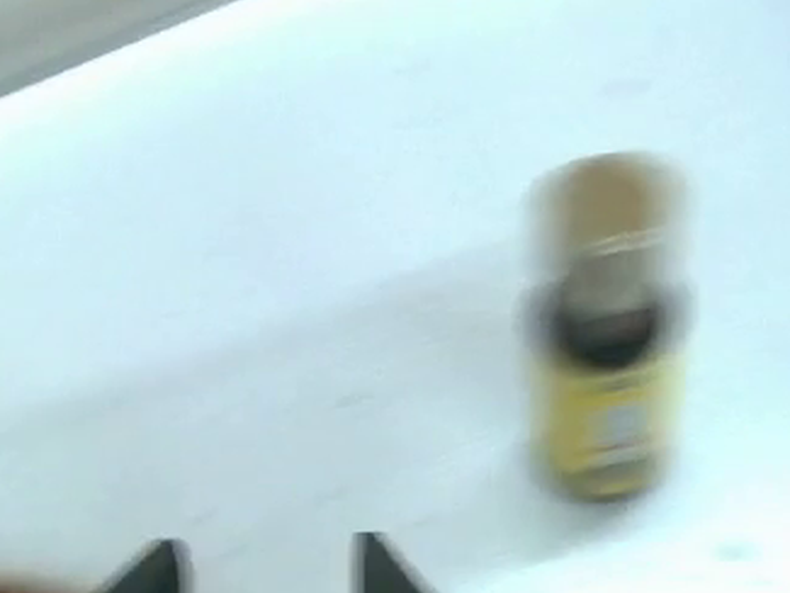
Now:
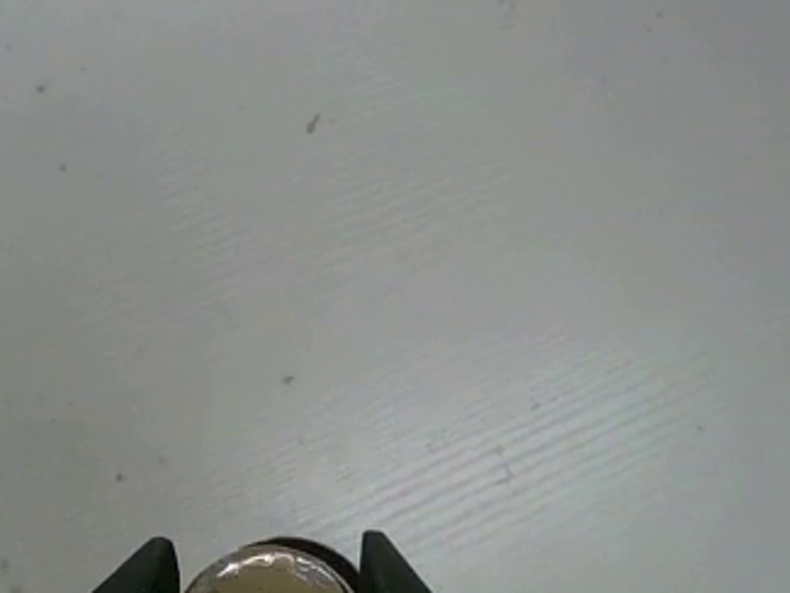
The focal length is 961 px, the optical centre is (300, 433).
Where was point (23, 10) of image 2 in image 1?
[421, 10]
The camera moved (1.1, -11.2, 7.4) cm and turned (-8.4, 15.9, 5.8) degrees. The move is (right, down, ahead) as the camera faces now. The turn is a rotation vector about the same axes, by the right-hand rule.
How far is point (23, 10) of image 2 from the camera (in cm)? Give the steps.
Same point in image 1: (421, 10)
Lens distortion: small
With the camera's turn undone = (421, 10) rotated by (8.4, -15.9, -5.8) degrees = (96, -174)
Parallax in y = -174 - 10 = -184 px
Pixels from centre = -174 - 433 = -607 px
Depth = (focal length × move down - pixels from centre × move ahead) / parallax = (961 × (-11.2) - (-607) × 7.4) / (-184) = (-10763.2 - (-4491.8)) / (-184) = -6271.4 / (-184) = 34.1 cm
